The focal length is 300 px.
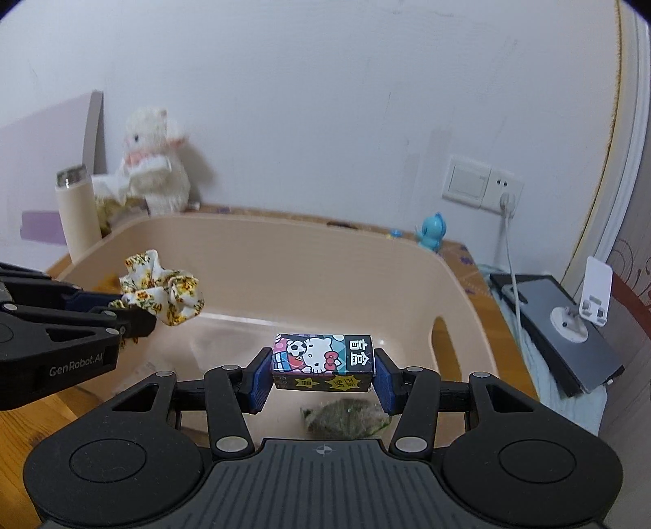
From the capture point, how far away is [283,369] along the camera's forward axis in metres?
0.123

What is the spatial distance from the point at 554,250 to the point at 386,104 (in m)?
0.519

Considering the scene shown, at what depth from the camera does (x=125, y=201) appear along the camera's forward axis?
0.426 meters

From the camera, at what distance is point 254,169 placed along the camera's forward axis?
566 mm

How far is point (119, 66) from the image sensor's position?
0.424 metres

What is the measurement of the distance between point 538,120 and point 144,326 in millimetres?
700

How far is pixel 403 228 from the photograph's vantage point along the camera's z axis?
0.607 meters

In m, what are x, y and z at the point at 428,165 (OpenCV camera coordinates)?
(0.194, -0.231, 0.526)

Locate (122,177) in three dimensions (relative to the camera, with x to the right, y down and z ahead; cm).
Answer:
(-35.3, -18.7, 41.2)

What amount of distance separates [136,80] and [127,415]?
2.370 feet

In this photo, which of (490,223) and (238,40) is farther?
(490,223)

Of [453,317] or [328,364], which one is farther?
[453,317]

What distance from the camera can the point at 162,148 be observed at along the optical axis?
0.459 meters

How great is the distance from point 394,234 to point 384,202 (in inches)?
3.54

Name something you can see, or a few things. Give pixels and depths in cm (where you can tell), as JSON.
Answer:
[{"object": "scrunchie", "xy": [163, 295], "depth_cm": 17.9}, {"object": "small Hello Kitty box", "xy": [324, 360], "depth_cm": 12.7}, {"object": "basket", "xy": [285, 244], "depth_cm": 28.0}, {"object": "phone stand", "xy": [593, 298]}]

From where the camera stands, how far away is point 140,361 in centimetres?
25.9

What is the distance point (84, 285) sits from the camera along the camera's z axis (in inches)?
7.43

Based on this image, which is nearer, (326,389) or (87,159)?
(326,389)
